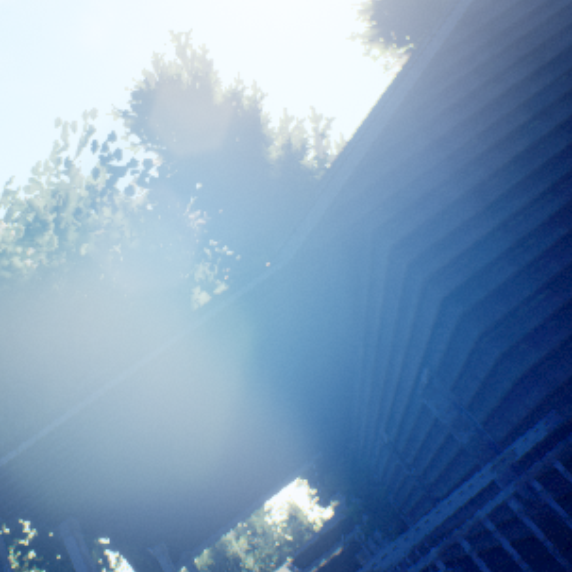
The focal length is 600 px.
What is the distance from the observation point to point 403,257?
6.70m

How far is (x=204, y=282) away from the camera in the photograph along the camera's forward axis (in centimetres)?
2684

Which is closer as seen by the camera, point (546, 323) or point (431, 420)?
point (546, 323)

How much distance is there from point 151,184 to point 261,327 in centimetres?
1455

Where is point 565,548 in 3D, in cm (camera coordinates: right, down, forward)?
(313, 293, 860)

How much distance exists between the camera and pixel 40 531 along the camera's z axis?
33.0 metres

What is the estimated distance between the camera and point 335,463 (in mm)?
19540

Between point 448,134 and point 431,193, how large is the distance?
834mm

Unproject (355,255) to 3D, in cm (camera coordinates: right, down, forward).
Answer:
(79, -42, 766)

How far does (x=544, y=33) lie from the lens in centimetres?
777

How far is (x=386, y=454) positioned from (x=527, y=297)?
8748 mm

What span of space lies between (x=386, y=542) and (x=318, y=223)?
3401 cm

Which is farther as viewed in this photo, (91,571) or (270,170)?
(270,170)

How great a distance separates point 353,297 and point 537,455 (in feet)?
8.99

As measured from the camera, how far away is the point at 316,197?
20.8 feet

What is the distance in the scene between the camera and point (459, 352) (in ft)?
23.2

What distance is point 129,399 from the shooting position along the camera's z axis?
6595 mm

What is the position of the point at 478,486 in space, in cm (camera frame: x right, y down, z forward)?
(153, 159, 591)

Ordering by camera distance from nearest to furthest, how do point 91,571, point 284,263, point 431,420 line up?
point 284,263, point 91,571, point 431,420

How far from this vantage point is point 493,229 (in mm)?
6763

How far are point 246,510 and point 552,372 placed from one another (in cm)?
1130

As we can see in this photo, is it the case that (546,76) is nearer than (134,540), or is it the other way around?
(546,76)

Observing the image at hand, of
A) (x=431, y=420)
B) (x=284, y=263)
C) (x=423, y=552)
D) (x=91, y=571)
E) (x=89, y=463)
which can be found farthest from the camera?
(x=423, y=552)
